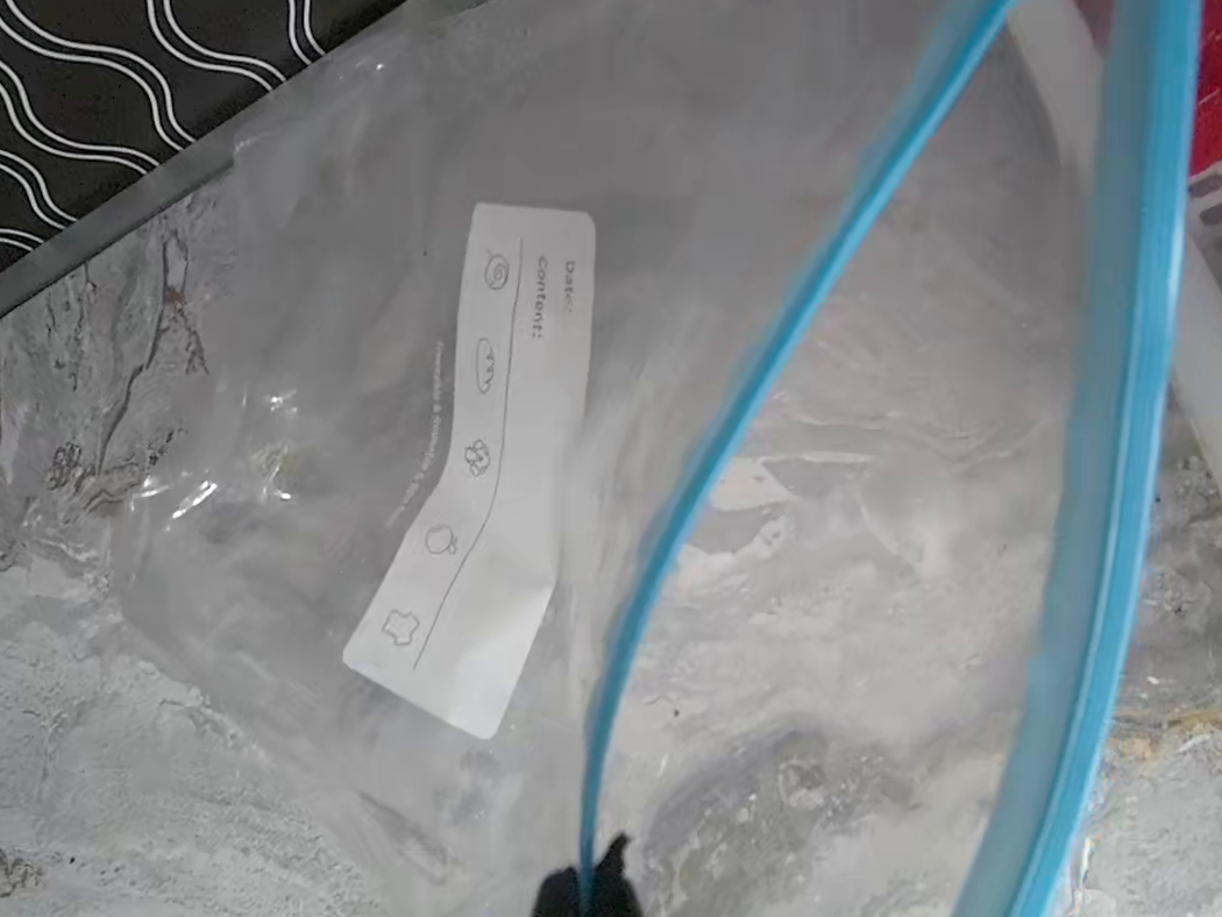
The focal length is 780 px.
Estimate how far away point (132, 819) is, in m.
0.352
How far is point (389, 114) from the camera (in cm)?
34.3
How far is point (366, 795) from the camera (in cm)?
32.1
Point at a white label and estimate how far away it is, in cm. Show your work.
Pixel: (448, 630)
Endpoints: (423, 707), (569, 212)
Size in pixels = √((569 - 423)² + (707 - 212)²) = 516 px
Real size ≈ 19.7 cm
Distance = focal length · real size / size in pixels = 780 · 19.7 / 516 = 29.8 cm
